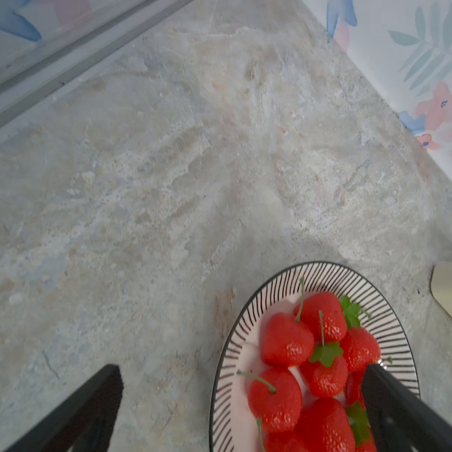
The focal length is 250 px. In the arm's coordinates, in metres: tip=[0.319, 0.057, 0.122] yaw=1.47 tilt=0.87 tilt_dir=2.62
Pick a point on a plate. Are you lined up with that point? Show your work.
Plate: at (328, 277)
Going straight down, the gripper lands at: (181, 343)
Offset right in the picture ≈ 0.115 m
Offset up in the picture ≈ 0.048 m
Picture right, in the arm's axes = (cos(yaw), sin(yaw)) = (cos(1.47), sin(1.47)) = (0.101, 0.995)
Picture up, in the arm's axes = (-sin(yaw), cos(yaw)) = (-0.995, 0.101)
Move = offset right × picture right + offset up × picture up = 0.115 × (0.101, 0.995) + 0.048 × (-0.995, 0.101) = (-0.036, 0.119) m
Goal = tip + move = (0.319, 0.057) + (-0.036, 0.119) = (0.283, 0.176) m
Distance to move = √((-0.036)² + 0.119²) = 0.124 m
Lined up (within 0.02 m)? 0.124 ≥ 0.02, so no
